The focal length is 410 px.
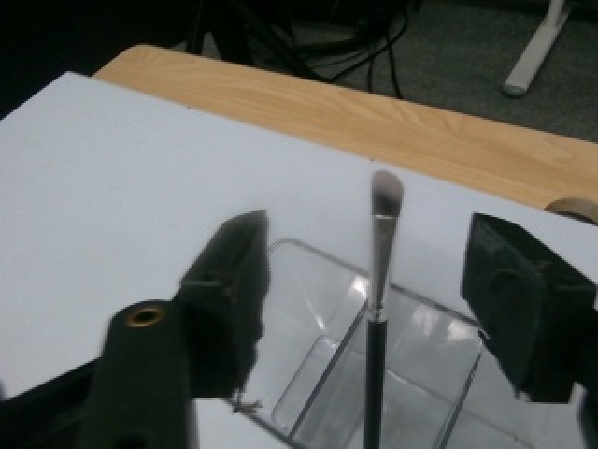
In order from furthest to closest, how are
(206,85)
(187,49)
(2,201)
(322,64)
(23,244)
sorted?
(322,64)
(187,49)
(206,85)
(2,201)
(23,244)

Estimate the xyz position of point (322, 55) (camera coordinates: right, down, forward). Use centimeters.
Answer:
(9.0, -63.3, 151.5)

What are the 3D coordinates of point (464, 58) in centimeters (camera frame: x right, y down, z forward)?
(57.0, -56.9, 135.6)

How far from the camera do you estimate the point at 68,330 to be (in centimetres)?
28.2

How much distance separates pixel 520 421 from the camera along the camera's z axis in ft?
0.632

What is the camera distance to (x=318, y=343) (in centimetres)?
23.9

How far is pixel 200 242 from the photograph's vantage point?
0.304 m

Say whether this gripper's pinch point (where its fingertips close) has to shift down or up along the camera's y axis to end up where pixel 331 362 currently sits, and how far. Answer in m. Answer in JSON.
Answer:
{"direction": "down", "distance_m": 0.071}

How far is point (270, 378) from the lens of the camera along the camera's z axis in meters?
0.234

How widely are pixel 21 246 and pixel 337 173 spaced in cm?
25.9

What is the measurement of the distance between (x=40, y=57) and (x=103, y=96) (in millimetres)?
764

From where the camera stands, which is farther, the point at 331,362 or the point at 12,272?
the point at 12,272

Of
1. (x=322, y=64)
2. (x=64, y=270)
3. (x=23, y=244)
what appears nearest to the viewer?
(x=64, y=270)

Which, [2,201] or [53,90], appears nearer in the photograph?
[2,201]

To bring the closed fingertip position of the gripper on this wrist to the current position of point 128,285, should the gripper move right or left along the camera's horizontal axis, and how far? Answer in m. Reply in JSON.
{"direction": "left", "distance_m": 0.136}

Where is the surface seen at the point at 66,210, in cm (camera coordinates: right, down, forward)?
(-19.4, -1.2, 35.3)

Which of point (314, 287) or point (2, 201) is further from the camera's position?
point (2, 201)

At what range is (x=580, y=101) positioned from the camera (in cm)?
113.8

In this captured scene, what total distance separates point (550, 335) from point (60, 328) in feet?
0.993

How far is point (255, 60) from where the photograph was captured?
1564 millimetres

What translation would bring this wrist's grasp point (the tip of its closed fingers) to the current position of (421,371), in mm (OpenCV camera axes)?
(50, 73, 104)

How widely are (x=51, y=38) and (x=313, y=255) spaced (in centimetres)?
109.5

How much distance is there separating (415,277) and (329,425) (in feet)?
0.329

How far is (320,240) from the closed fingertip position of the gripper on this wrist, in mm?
172

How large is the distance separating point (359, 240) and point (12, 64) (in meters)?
1.057

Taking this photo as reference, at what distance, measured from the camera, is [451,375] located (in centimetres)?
21.0

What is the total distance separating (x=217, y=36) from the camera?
143.7 centimetres
